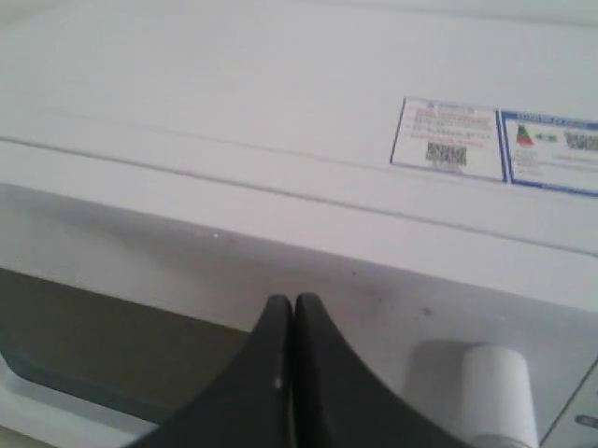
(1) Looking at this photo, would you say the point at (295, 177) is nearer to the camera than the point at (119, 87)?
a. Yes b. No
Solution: a. Yes
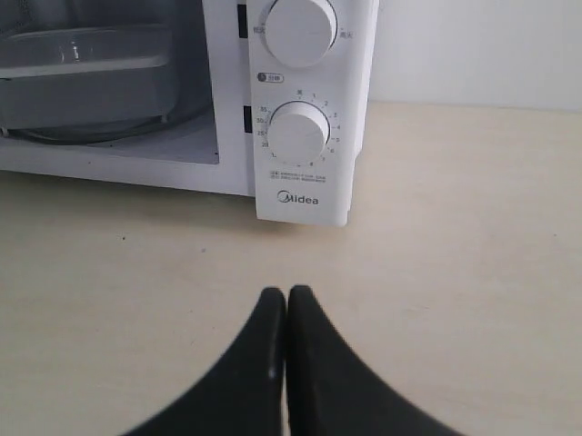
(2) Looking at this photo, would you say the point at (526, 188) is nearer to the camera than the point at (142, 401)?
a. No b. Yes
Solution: a. No
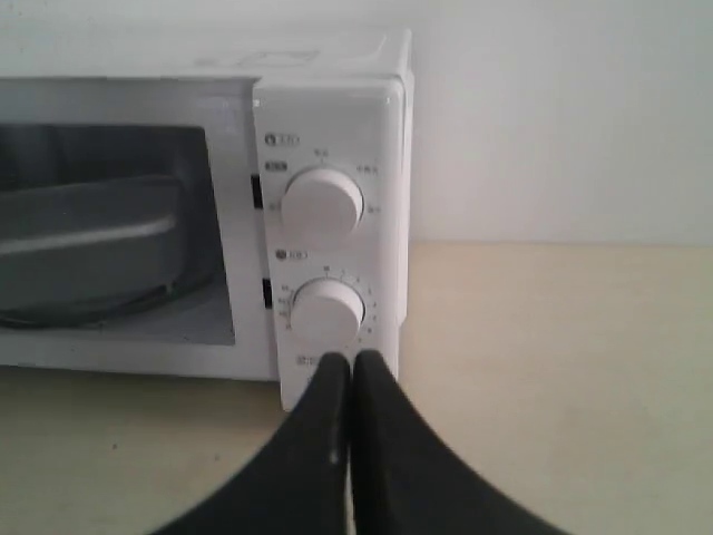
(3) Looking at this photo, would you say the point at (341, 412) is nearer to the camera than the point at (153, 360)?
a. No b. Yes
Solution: b. Yes
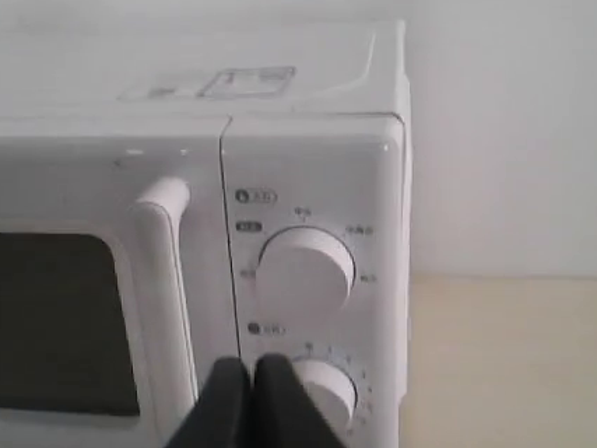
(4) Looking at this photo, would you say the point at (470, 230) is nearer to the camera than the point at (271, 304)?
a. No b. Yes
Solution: a. No
